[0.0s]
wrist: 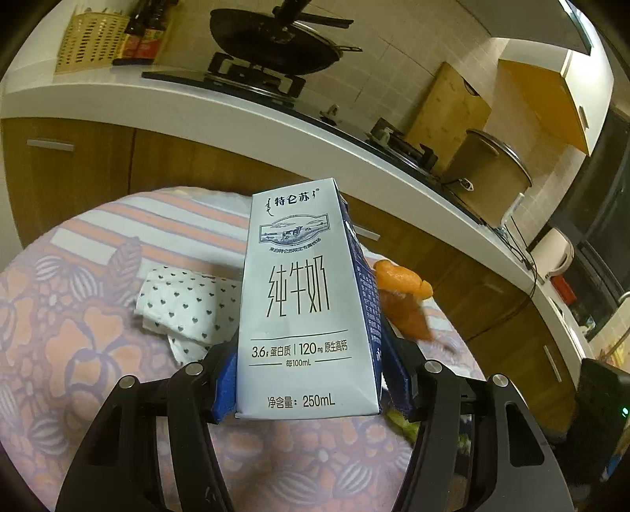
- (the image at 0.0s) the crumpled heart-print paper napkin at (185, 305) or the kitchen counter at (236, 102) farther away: kitchen counter
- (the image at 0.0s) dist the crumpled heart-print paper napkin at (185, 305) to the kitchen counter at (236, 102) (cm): 22.5
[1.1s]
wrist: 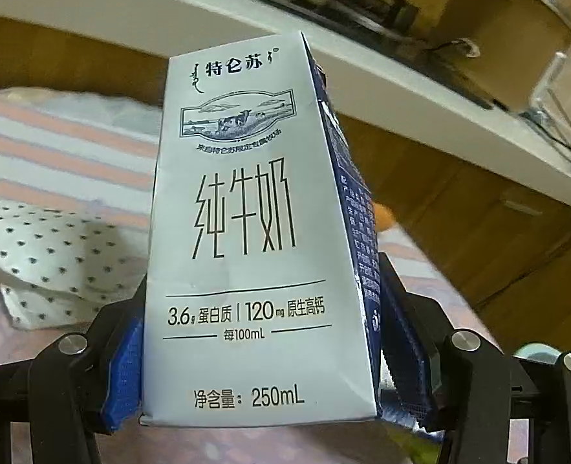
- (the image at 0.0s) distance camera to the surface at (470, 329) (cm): 66.9
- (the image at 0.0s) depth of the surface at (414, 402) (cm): 6.5
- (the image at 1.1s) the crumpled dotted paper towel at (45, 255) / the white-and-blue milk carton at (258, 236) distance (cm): 12.5
